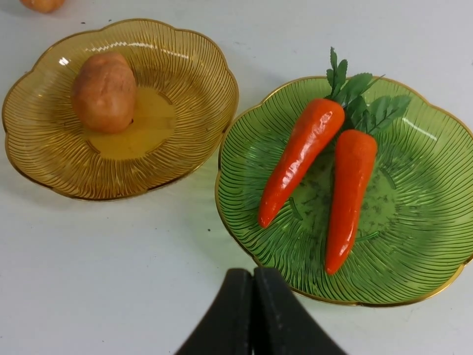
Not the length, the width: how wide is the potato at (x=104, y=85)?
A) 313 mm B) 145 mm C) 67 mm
C
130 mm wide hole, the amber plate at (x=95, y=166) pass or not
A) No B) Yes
A
